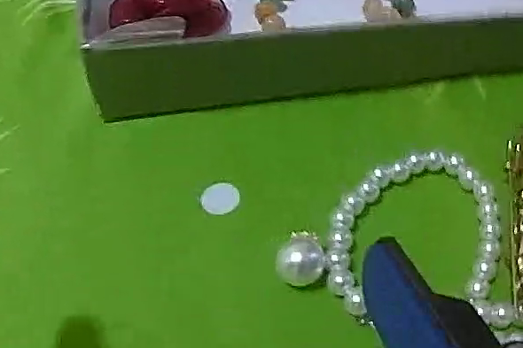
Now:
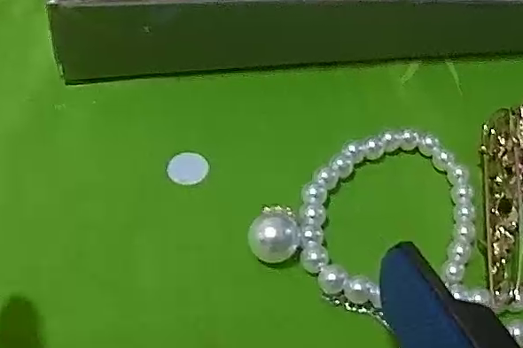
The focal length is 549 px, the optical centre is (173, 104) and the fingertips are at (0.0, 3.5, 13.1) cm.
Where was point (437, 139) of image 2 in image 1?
[463, 157]
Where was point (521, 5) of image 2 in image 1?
out of view
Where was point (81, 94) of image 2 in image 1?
[118, 131]
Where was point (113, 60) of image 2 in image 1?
[147, 98]
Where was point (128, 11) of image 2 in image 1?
[157, 51]
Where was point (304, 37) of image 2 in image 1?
[330, 65]
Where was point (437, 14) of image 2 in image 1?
[459, 34]
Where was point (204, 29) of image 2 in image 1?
[232, 64]
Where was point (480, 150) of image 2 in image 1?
[504, 166]
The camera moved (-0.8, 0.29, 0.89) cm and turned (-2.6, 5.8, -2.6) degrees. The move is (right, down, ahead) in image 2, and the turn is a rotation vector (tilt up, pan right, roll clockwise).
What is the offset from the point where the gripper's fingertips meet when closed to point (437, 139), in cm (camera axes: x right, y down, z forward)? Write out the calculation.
In image 1: (463, 157)
Lens distortion: too large to triangulate
Depth ≈ 16.6 cm
Right of the camera ≈ 8.7 cm
Down from the camera ≈ 1.1 cm
From the fingertips = (right, down, depth) - fingertips = (8.7, 1.1, 16.6) - (0.0, 3.5, 13.1) = (8.7, -2.4, 3.5) cm
Between the fingers? no
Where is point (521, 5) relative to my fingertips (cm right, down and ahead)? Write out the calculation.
In image 1: out of view, so can't triangulate
Depth ≈ 18.3 cm
Right of the camera ≈ 13.8 cm
Down from the camera ≈ -3.9 cm
From the fingertips = (right, down, depth) - fingertips = (13.8, -3.9, 18.3) - (0.0, 3.5, 13.1) = (13.8, -7.4, 5.2) cm
Between the fingers? no
